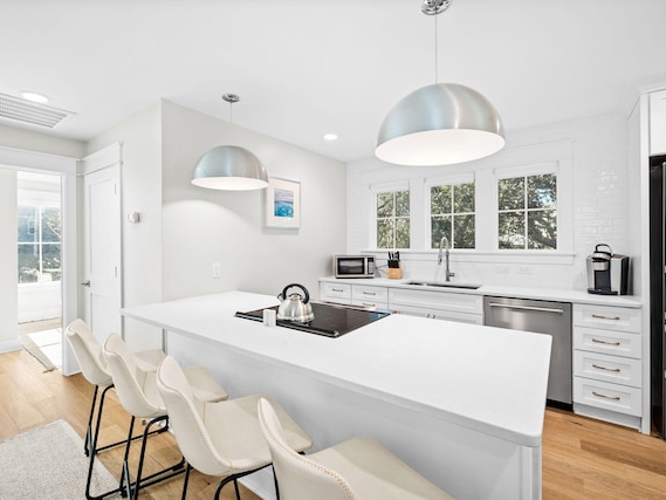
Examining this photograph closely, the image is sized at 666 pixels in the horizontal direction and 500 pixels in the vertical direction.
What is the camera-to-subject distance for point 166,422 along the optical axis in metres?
2.48

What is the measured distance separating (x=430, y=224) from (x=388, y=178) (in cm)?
79

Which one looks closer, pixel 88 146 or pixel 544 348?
pixel 544 348

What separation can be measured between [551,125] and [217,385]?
3.59 m

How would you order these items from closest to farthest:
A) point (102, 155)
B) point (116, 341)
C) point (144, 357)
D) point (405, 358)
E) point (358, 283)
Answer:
1. point (405, 358)
2. point (116, 341)
3. point (144, 357)
4. point (102, 155)
5. point (358, 283)

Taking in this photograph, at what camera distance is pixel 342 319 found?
6.51ft

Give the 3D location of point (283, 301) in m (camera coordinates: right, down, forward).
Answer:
(-0.28, 0.30, 1.99)

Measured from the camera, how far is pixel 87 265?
11.5ft

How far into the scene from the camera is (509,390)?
1.09m

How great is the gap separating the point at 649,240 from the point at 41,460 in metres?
4.27

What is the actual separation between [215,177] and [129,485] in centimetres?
170

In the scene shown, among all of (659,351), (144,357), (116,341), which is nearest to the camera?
(116,341)

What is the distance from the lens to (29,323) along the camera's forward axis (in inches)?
225

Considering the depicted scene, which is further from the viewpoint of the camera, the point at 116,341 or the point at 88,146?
the point at 88,146

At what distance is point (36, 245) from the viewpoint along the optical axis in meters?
6.01

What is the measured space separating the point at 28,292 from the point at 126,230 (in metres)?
4.66

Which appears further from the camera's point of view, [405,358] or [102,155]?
[102,155]

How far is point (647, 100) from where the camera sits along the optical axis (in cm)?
248

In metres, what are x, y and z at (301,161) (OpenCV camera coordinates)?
(-0.36, -1.01, 3.96)

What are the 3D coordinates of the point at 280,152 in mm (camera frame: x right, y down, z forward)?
(-560, -1025, 3678)

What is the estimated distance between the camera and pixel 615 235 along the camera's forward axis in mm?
3074

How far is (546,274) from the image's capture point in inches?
134

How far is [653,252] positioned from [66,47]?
13.2ft
